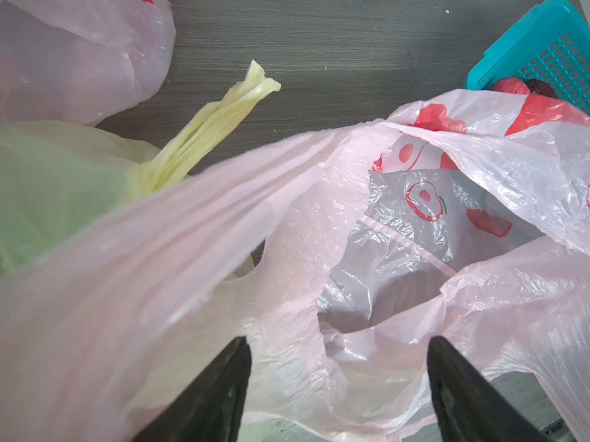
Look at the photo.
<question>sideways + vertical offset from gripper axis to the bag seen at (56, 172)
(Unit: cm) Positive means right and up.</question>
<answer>(-13.8, +5.0)</answer>
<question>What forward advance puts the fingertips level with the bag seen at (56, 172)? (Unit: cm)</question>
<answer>5.7</answer>
